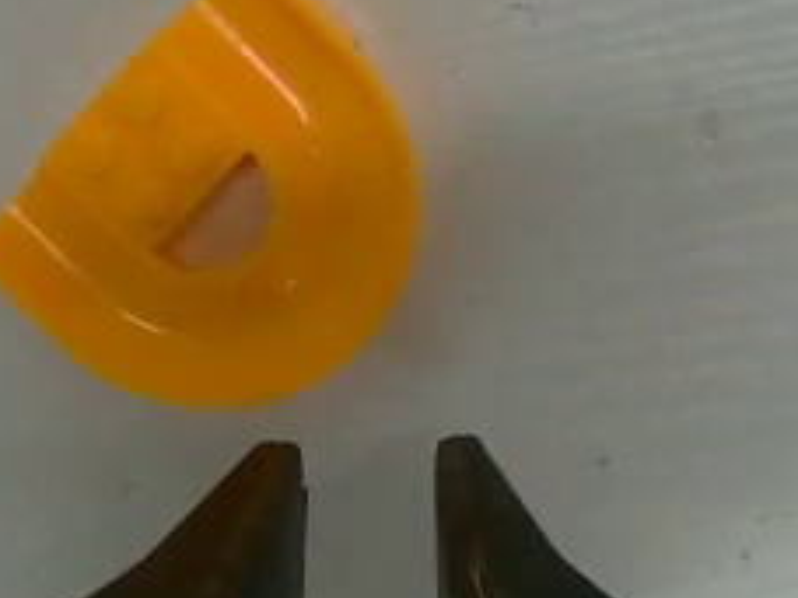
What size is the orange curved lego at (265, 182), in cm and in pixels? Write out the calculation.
Physical size ≈ 4.8 cm
Edges: (87, 365), (373, 72)
Apparent size = √((373 − 87)² + (365 − 72)²) = 409 px
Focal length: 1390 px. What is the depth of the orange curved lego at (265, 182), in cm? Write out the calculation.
Distance from the camera = focal length × physical size / apparent size = 1390 × 4.8 / 409 = 16.3 cm
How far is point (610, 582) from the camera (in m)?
0.166
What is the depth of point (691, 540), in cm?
16.4
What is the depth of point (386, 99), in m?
0.153
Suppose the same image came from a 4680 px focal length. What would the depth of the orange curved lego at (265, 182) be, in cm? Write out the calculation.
Distance from the camera = focal length × physical size / apparent size = 4680 × 4.8 / 409 = 54.9 cm
